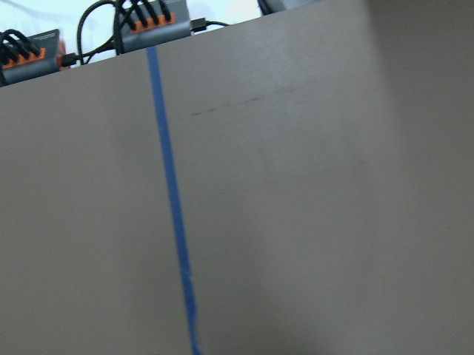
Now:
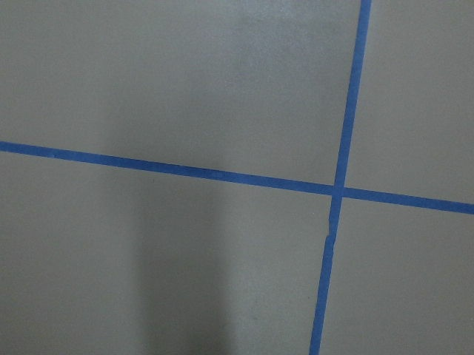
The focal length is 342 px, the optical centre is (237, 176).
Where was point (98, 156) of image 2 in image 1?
out of view
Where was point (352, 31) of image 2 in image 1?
out of view
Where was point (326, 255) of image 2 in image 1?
out of view
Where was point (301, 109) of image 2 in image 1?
out of view
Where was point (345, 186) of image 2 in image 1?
out of view
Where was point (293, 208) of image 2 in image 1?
out of view
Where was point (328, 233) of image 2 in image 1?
out of view
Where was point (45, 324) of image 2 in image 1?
out of view
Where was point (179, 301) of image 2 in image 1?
out of view
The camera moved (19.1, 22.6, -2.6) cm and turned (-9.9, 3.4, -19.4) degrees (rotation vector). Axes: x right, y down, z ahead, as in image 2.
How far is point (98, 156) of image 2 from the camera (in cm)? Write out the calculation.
Same point in image 1: out of view, so can't triangulate
Depth by eye ≈ 34.5 cm
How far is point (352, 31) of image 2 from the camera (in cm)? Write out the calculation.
Same point in image 1: out of view, so can't triangulate
Depth by eye ≈ 33.0 cm
